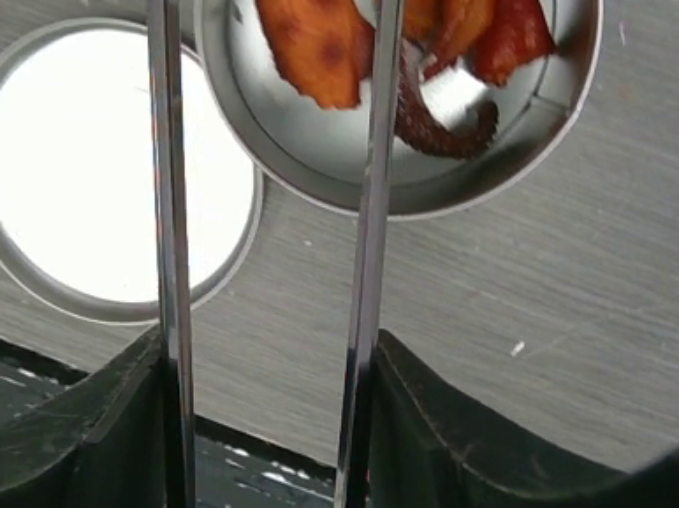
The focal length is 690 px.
Q1. The spot at pixel (533, 445) — depth (cm)?
A1. Approx. 8.5 cm

Q2. What is the distance between the spot at pixel (533, 445) and the spot at pixel (465, 338), measured point to point (cm)?
A2. Approx. 25.1 cm

Q3. The spot at pixel (465, 338) or the spot at pixel (380, 396): which one is nearer the camera?
A3. The spot at pixel (380, 396)

Q4. Range to the spot at pixel (658, 143) (cm)?
A4. Approx. 30.5 cm

Q5. From the spot at pixel (44, 297), how far is the spot at pixel (396, 146) (cm)?
A5. Approx. 18.1 cm

Q6. Depth estimate for the spot at pixel (396, 146), please. Answer in cm.
A6. Approx. 29.9 cm

Q7. Measure the straight-line distance from the spot at pixel (81, 357) to the spot at pixel (380, 396). Answer in cm.
A7. Approx. 26.6 cm

Q8. How far into the scene is the spot at pixel (81, 357), counting from the camera (cm)?
A8. Approx. 34.1 cm

